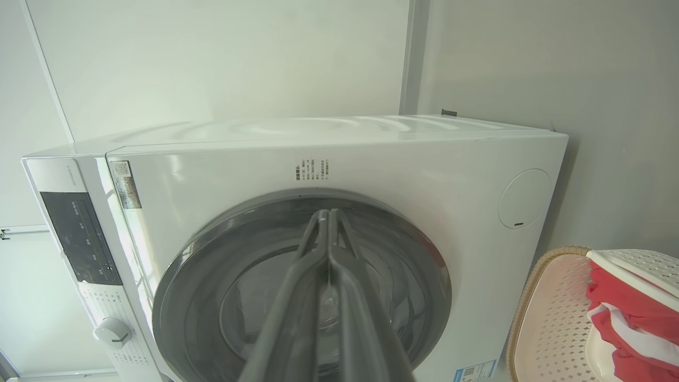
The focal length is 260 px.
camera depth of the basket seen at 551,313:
16 inches
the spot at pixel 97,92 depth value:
33 inches
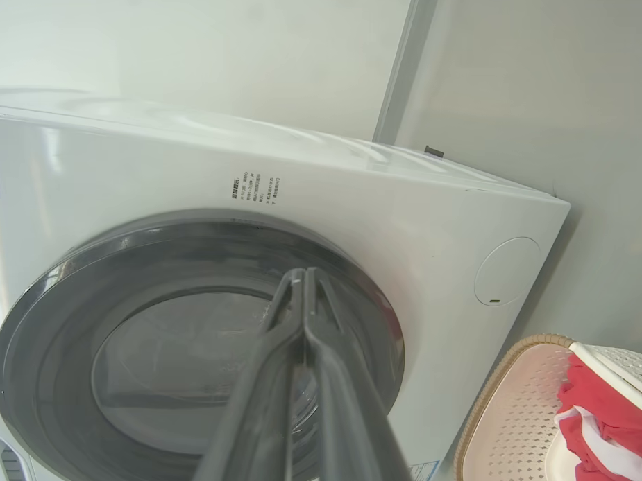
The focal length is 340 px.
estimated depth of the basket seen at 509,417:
18 inches
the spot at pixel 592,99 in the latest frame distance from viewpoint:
20 inches
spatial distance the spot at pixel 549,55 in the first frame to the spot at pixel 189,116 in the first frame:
40 inches
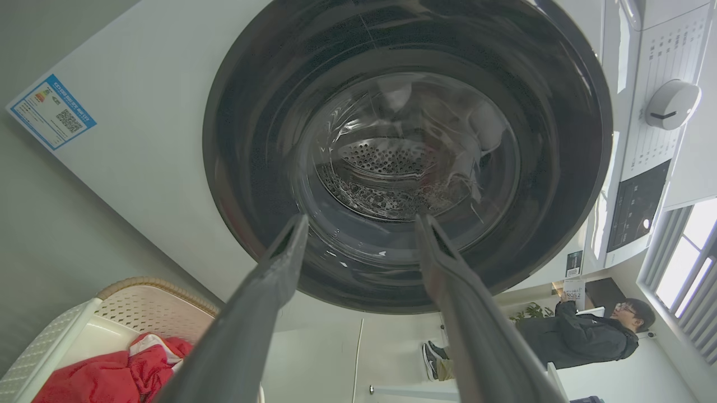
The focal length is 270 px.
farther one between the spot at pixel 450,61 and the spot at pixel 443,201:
The spot at pixel 443,201
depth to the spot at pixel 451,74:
11 inches
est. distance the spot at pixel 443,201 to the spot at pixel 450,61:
8 inches
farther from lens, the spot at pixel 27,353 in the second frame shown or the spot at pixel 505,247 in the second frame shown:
The spot at pixel 505,247 in the second frame shown
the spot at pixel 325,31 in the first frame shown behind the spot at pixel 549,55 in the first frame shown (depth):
15 inches
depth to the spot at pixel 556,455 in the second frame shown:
17 inches
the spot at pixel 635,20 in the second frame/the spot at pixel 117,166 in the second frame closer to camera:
The spot at pixel 117,166 in the second frame
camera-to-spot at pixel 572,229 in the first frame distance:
18 inches
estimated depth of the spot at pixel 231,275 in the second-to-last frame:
15 inches
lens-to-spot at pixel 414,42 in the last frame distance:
11 inches
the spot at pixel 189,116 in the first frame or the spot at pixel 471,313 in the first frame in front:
The spot at pixel 471,313 in the first frame
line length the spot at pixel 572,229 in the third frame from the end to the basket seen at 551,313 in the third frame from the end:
7 inches
